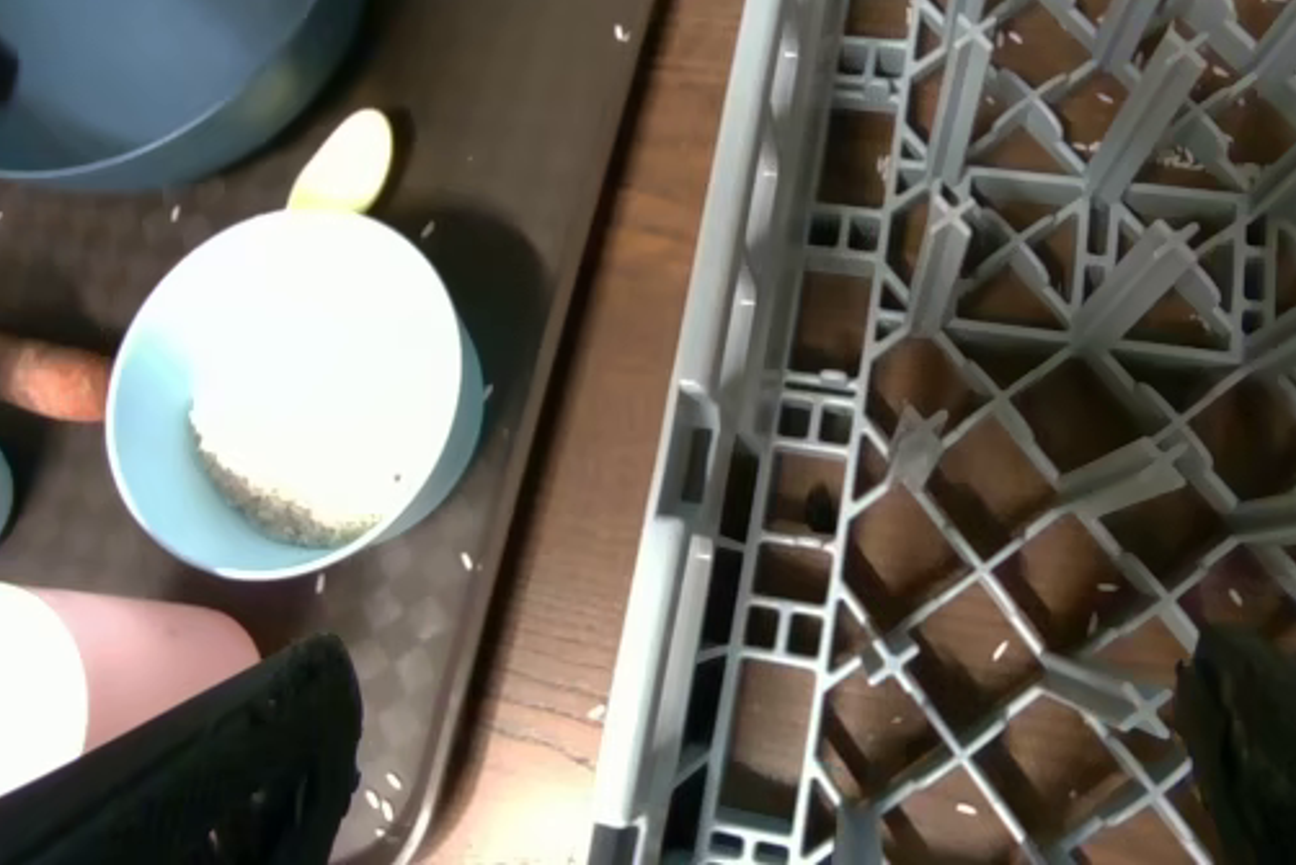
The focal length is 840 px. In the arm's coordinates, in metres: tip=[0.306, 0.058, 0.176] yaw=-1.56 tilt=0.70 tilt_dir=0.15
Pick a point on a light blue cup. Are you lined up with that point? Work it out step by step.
Light blue cup: at (311, 282)
Spot straight below the gripper: (818, 652)
Offset right in the picture ≈ -0.173 m
Offset up in the picture ≈ 0.120 m
Picture right, in the arm's axes = (cos(yaw), sin(yaw)) = (cos(-1.56), sin(-1.56)) = (0.011, -1.000)
Picture up, in the arm's axes = (-sin(yaw), cos(yaw)) = (1.000, 0.011)
Move = offset right * picture right + offset up * picture up = -0.173 * (0.011, -1.000) + 0.120 * (1.000, 0.011) = (0.118, 0.174) m
Target = tip + move = (0.306, 0.058) + (0.118, 0.174) = (0.424, 0.232) m
Distance to move = sqrt(0.118^2 + 0.174^2) = 0.210 m
Lined up (within 0.02 m)? 0.210 >= 0.02, so no
